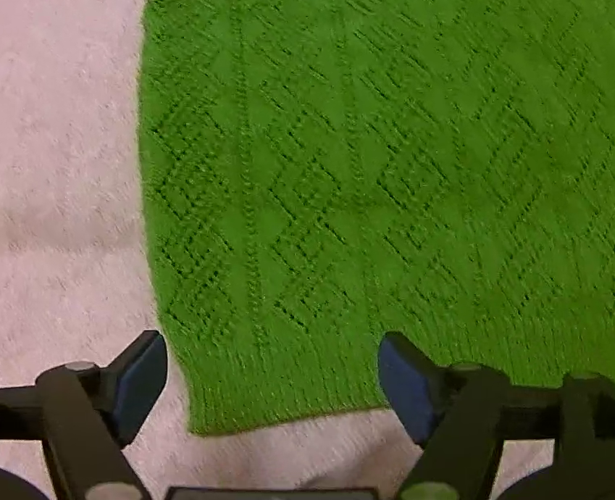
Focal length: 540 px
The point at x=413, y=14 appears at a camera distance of 36cm.
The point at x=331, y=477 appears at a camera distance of 30cm.
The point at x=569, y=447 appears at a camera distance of 7cm.
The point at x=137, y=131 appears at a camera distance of 35cm.
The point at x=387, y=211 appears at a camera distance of 33cm.
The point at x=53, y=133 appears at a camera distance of 36cm.
